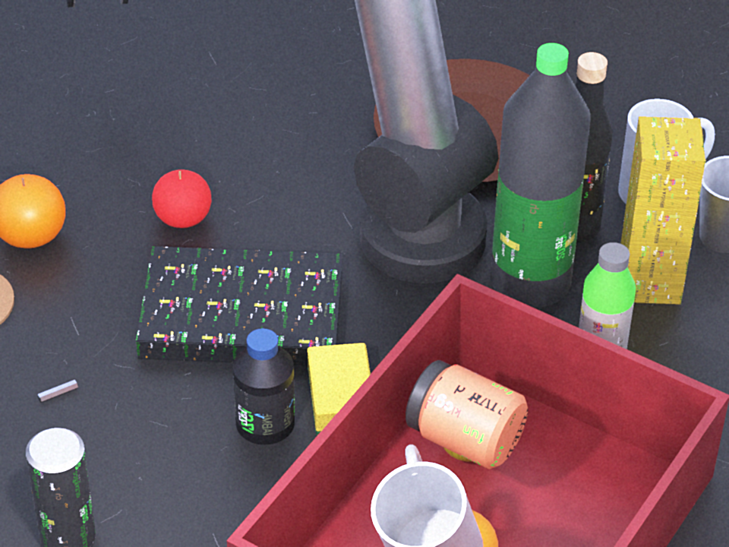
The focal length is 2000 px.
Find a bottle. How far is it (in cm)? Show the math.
Position in the image: (540, 184)
Edges: (499, 170), (582, 179)
Size in the image = sqrt((582 - 499)^2 + (179 - 170)^2) = 83 px
Actual size: about 8.5 cm
Distance from the camera = focal length * actual size / size in the image = 2000 * 8.5 / 83 = 204.8 cm
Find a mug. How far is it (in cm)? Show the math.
Position in the image: (424, 507)
Edges: (373, 495), (465, 495)
Size in the image = 465 - 373 = 92 px
Actual size: about 8.3 cm
Distance from the camera = focal length * actual size / size in the image = 2000 * 8.3 / 92 = 180.4 cm
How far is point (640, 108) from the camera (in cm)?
222.7
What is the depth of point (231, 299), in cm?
211.0
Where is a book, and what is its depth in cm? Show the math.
Position in the image: (237, 301)
Edges: (143, 302), (338, 310)
Size in the image = sqrt((338 - 143)^2 + (310 - 302)^2) = 195 px
Actual size: about 20.6 cm
Distance from the camera = focal length * actual size / size in the image = 2000 * 20.6 / 195 = 211.3 cm
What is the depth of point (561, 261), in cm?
210.9
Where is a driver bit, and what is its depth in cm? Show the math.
Position in the image: (58, 391)
Edges: (39, 398), (76, 383)
Size in the image = sqrt((76 - 39)^2 + (398 - 383)^2) = 40 px
Actual size: about 4.1 cm
Distance from the camera = focal length * actual size / size in the image = 2000 * 4.1 / 40 = 205.0 cm
